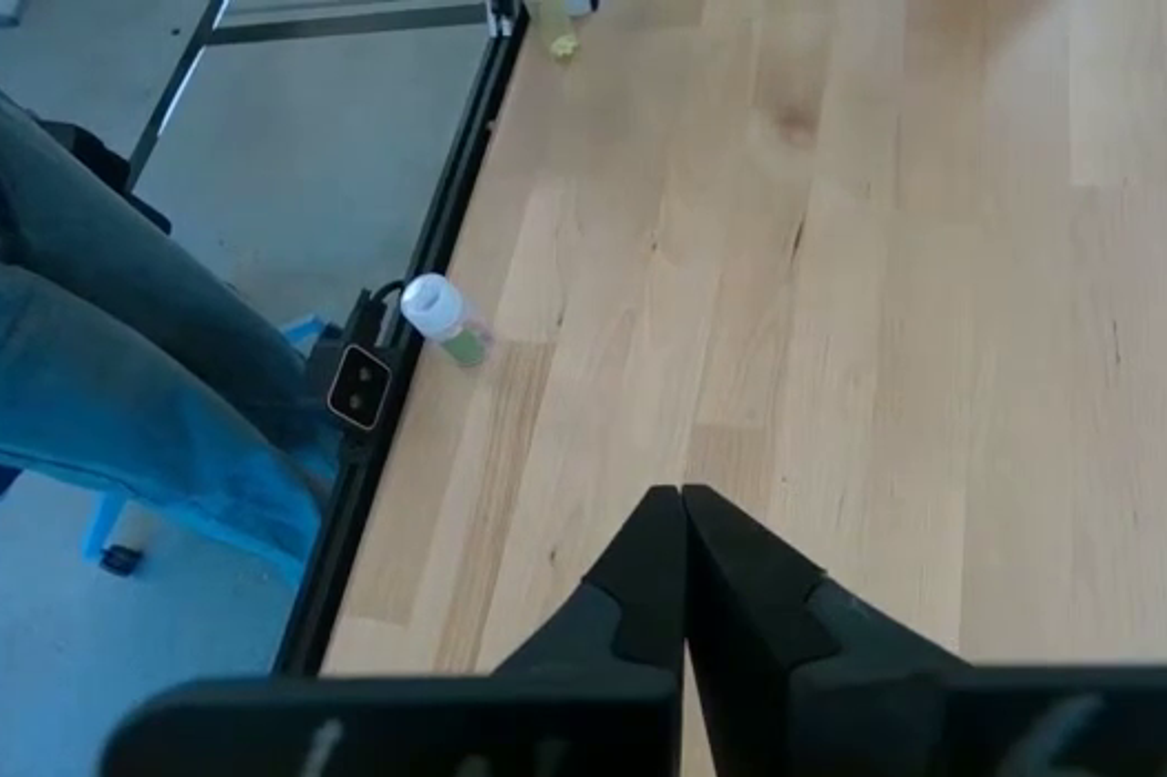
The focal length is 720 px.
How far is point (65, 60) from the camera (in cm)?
238.7
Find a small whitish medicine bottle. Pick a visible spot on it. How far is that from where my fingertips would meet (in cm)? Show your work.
Where the fingertips would meet: pixel (683, 512), depth ≈ 10.9 cm
Small whitish medicine bottle: pixel (437, 311), depth ≈ 41.7 cm
Forward = object depth − fingertip depth = 41.7 − 10.9 = 30.8 cm
Right of the fingertips ≈ -11.4 cm
Down from the fingertips ≈ -6.5 cm
Total distance = √(forward² + right² + down²) = √(30.8² + (-11.4)² + (-6.5)²) = 33.5 cm
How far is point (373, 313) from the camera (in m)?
0.461
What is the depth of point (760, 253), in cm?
43.6
